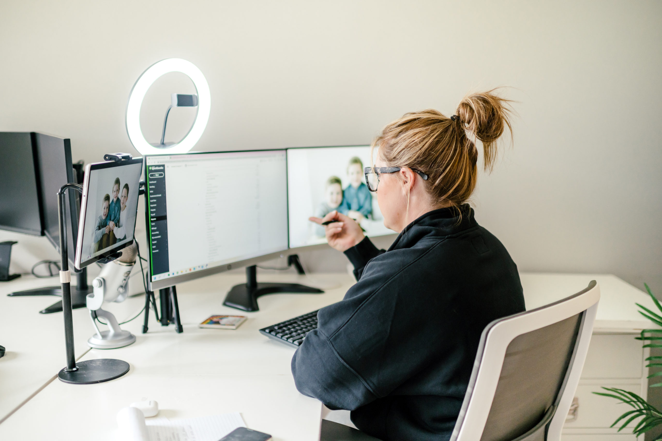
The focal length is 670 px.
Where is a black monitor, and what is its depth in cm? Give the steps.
Location: (46, 190)
Endpoints: (41, 133), (61, 310)
Apparent size = √((61 - 41)² + (310 - 133)²) = 178 px
True size ≈ 47.9 cm
Distance = focal length × true size / apparent size = 670 × 47.9 / 178 = 180.3 cm
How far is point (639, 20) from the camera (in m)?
2.005
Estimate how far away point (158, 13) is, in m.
2.011
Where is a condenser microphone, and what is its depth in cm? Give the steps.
Location: (111, 292)
Endpoints: (103, 348), (131, 243)
Apparent size = √((131 - 103)² + (348 - 243)²) = 109 px
True size ≈ 24.5 cm
Distance = focal length × true size / apparent size = 670 × 24.5 / 109 = 150.6 cm
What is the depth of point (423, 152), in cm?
130.6
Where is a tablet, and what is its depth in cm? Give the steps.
Location: (108, 209)
Endpoints: (89, 264), (124, 160)
Apparent size = √((124 - 89)² + (264 - 160)²) = 110 px
True size ≈ 22.5 cm
Distance = focal length × true size / apparent size = 670 × 22.5 / 110 = 137.0 cm
